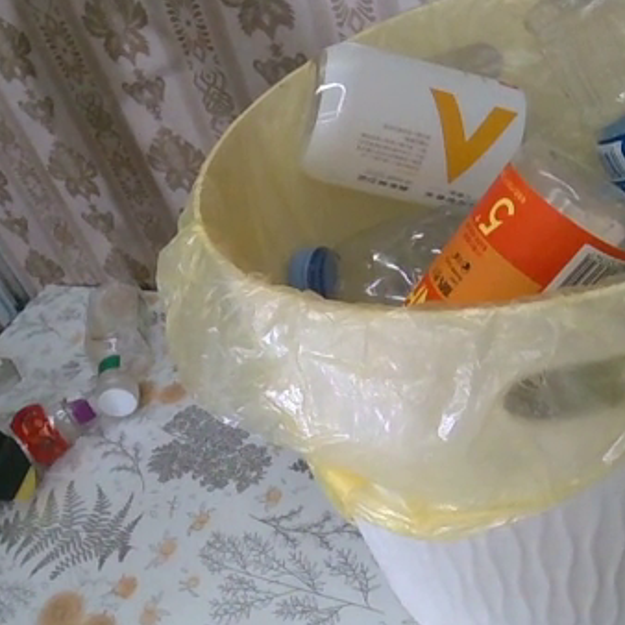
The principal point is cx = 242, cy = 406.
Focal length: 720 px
What translation vector, in cm, points from the camera to the bottle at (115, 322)? Axes: x right, y down, z forward. -> [-12.8, -8.4, 73.0]
